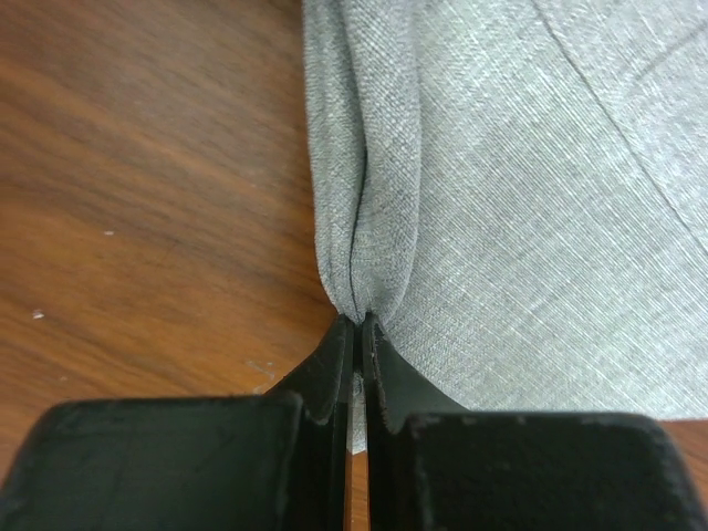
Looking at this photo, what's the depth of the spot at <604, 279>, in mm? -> Approx. 163 mm
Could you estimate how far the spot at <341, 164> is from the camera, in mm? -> Approx. 129 mm
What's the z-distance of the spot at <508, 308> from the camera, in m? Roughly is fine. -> Approx. 0.17 m
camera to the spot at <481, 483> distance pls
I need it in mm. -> Approx. 30 mm
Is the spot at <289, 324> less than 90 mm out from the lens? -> No
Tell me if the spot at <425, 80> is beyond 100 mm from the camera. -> Yes
